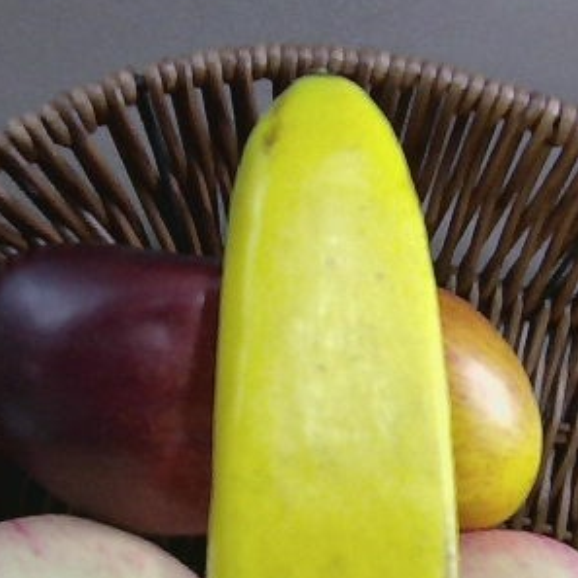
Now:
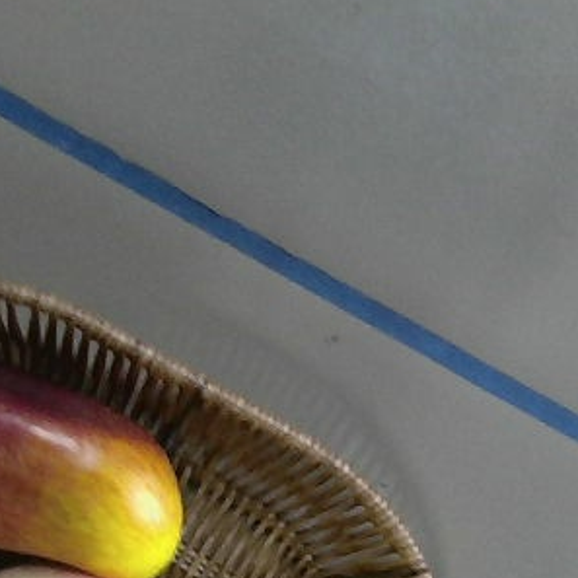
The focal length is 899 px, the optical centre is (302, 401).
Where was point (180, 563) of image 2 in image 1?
out of view
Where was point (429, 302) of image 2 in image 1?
out of view
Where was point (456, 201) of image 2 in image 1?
out of view
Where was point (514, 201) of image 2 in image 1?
out of view
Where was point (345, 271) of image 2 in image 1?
out of view
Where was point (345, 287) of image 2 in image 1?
out of view
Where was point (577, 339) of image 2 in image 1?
out of view
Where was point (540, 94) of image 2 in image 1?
out of view
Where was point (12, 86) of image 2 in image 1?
out of view
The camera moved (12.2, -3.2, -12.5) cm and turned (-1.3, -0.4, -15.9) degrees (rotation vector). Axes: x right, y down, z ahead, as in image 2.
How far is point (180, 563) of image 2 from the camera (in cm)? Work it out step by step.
In image 1: out of view, so can't triangulate
Depth by eye: about 35.6 cm
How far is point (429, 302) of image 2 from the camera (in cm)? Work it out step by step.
In image 1: out of view, so can't triangulate
Depth by eye: about 36.7 cm
